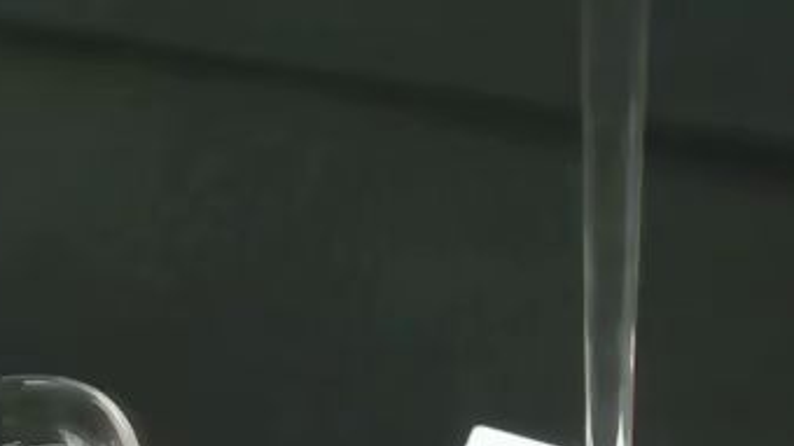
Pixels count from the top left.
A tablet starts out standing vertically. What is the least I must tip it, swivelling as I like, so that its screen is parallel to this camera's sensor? 47°
